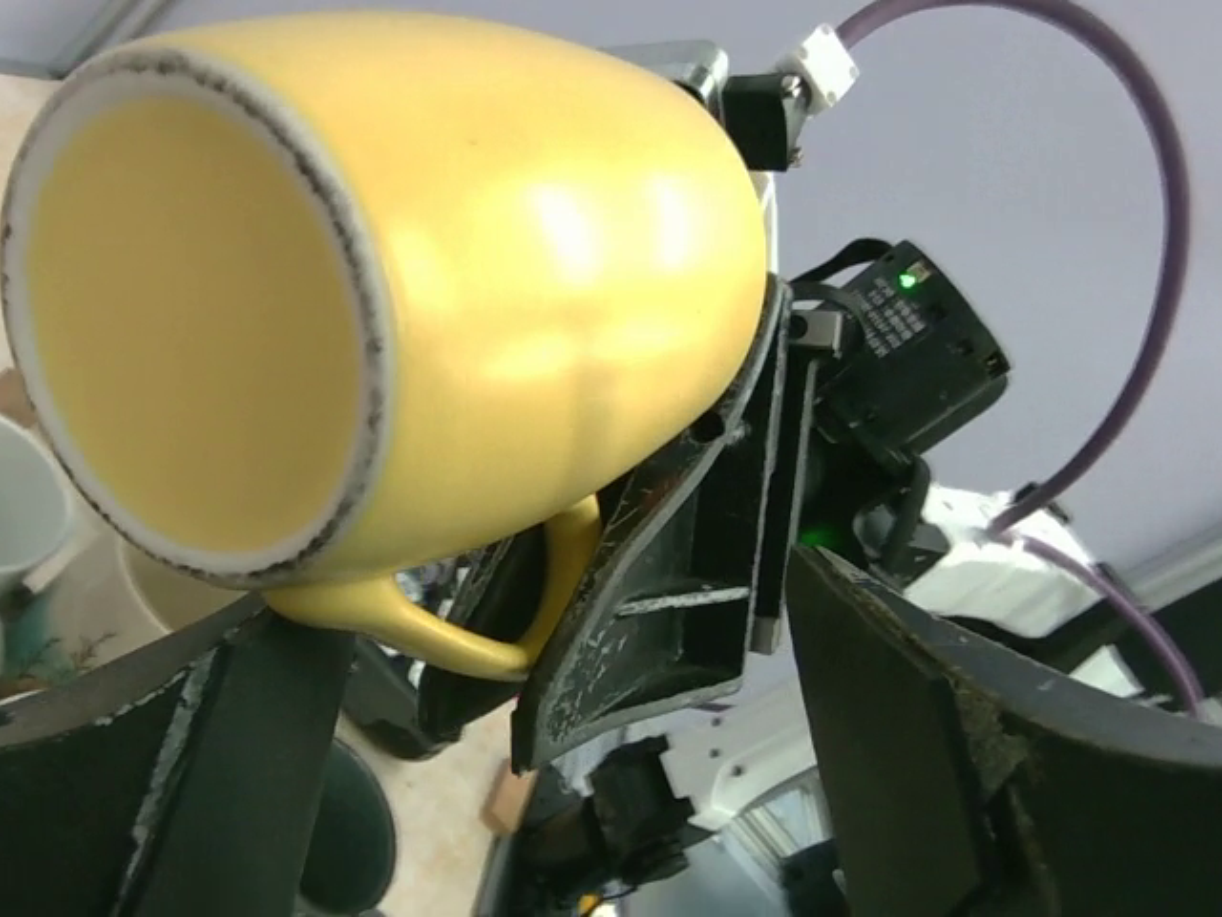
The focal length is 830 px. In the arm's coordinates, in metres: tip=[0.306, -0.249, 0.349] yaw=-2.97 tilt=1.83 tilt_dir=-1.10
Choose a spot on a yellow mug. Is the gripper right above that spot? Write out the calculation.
Yellow mug: at (386, 230)
Where the gripper would land: (477, 635)
Gap right in the picture ≈ -0.063 m
Gap up in the picture ≈ -0.053 m (as if seen from straight overhead; perspective puts the point's pixel above the landing spot)
Picture right, in the arm's axes = (cos(yaw), sin(yaw)) = (cos(-2.97), sin(-2.97)) = (-0.985, -0.171)
Picture up, in the arm's axes = (-sin(yaw), cos(yaw)) = (0.171, -0.985)
Move = gap right · picture right + gap up · picture up = -0.063 · (-0.985, -0.171) + (-0.053) · (0.171, -0.985) = (0.053, 0.063) m
Target = tip + move = (0.306, -0.249) + (0.053, 0.063) = (0.359, -0.186) m
Distance to move = √(0.053² + 0.063²) = 0.082 m
Lined up (within 0.02 m)? 0.082 ≥ 0.02, so no
